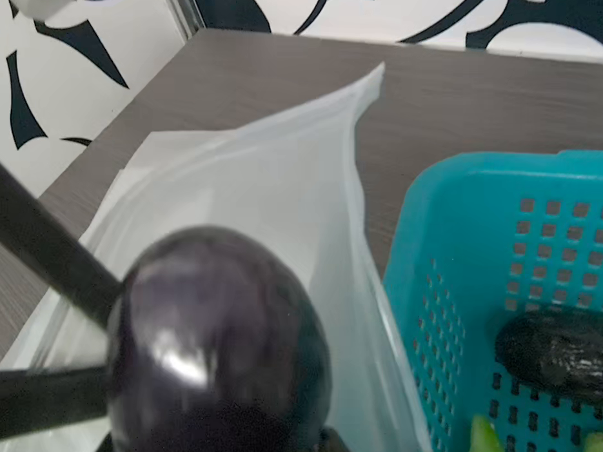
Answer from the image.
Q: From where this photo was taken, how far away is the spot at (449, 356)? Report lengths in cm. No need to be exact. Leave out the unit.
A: 26
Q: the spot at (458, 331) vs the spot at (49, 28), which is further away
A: spot at (49, 28)
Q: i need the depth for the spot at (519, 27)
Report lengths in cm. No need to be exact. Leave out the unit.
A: 45
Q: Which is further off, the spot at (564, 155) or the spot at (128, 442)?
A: spot at (564, 155)
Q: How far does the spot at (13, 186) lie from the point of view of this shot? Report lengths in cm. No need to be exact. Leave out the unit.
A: 8
